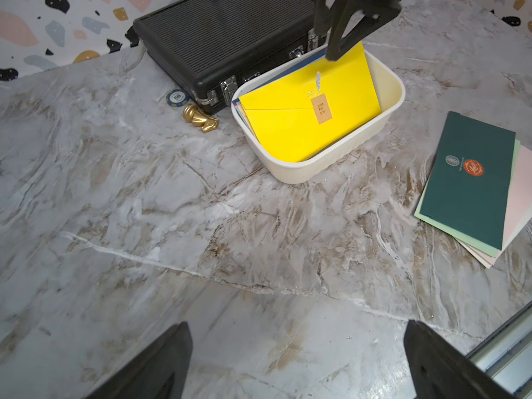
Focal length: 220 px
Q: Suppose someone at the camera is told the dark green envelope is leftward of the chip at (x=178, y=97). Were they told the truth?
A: No.
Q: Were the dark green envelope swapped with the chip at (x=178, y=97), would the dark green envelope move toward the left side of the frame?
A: Yes.
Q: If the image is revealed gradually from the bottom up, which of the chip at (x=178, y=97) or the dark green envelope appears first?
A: The dark green envelope.
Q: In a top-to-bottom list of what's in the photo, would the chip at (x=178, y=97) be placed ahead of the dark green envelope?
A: Yes.
